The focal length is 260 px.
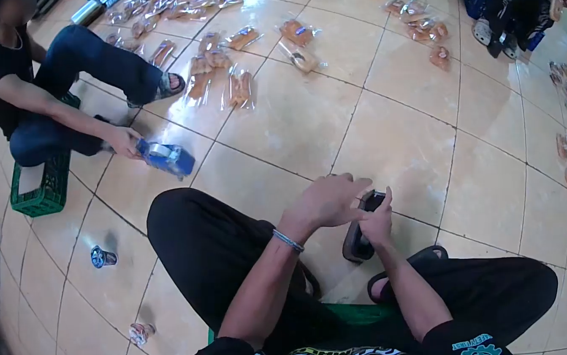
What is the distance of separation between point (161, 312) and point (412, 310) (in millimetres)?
723

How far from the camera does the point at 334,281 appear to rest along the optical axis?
69.7cm

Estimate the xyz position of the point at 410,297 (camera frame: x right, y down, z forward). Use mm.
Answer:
(225, 228, 401)

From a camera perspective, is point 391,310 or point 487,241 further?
point 487,241

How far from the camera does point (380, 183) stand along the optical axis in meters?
0.779

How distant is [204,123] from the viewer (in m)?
0.884

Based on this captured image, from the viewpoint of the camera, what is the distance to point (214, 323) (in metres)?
0.367

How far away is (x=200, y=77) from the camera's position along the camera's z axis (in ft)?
2.992

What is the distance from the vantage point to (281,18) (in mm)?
1027

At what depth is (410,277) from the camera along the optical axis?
43.2 cm

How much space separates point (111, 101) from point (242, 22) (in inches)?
26.64

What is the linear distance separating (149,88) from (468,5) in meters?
1.820

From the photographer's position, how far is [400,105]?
0.858 m

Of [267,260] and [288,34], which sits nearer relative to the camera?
[267,260]

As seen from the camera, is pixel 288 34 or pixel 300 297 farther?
pixel 288 34

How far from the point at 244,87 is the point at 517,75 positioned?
4.688 ft

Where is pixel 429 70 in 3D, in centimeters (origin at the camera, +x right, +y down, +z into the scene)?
(60.9, -44.8, 90.2)

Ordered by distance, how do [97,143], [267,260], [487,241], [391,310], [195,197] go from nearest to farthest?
[267,260]
[195,197]
[391,310]
[487,241]
[97,143]

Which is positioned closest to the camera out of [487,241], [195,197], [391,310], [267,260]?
[267,260]

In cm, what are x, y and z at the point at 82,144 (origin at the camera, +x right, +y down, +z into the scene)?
(-77.0, -9.7, 75.8)

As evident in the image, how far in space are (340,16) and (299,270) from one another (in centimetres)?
108.0

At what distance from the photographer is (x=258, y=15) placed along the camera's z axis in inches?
40.40

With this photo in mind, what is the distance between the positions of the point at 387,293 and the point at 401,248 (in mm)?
170
